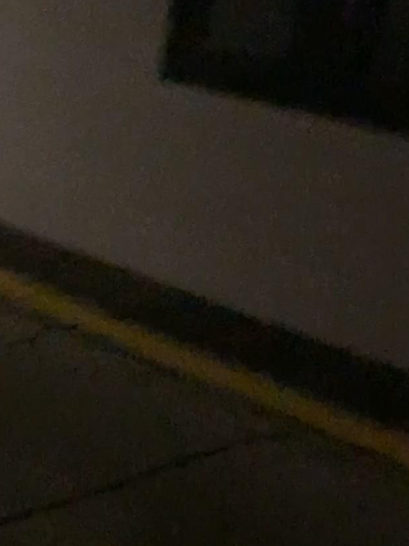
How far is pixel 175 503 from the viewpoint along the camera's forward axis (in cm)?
291

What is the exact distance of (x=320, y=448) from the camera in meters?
3.43

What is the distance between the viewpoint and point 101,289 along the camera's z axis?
4.86 metres

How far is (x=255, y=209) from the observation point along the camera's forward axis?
4586mm

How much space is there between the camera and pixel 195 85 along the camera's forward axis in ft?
15.7

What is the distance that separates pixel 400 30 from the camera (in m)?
4.02

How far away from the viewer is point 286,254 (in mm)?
4511

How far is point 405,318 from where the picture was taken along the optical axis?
13.7ft

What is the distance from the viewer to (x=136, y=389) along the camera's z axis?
377 cm
